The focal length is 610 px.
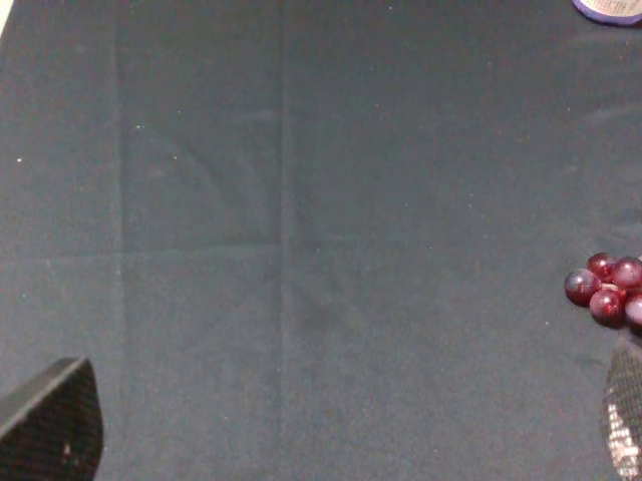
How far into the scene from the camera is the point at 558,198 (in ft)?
1.383

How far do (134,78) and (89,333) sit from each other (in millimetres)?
217

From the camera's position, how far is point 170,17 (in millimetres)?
528

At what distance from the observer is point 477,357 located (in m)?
0.364

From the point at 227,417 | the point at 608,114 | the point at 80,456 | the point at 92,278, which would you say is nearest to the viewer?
the point at 80,456

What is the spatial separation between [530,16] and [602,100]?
0.339 feet

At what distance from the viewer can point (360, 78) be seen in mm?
486

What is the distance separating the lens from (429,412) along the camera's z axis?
348 mm

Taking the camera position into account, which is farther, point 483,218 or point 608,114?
point 608,114

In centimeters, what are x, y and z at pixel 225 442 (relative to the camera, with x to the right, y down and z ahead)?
(-5.3, 11.4, 34.2)

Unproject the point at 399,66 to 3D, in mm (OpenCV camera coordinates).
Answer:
(63, -137, 491)

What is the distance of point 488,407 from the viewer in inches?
13.74

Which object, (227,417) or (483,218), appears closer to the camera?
(227,417)

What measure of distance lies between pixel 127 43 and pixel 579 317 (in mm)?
405

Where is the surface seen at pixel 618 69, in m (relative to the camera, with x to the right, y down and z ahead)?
(0.234, -0.132, 0.484)

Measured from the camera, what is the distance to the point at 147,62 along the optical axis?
0.500m

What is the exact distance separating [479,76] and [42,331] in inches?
14.35

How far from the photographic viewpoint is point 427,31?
1.677ft

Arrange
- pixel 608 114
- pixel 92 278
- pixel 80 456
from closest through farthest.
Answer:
pixel 80 456, pixel 92 278, pixel 608 114

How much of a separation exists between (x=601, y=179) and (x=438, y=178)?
11.2 cm

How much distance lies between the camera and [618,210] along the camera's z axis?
41.5cm

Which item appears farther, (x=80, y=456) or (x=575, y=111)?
(x=575, y=111)

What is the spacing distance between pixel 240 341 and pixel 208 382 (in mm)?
31
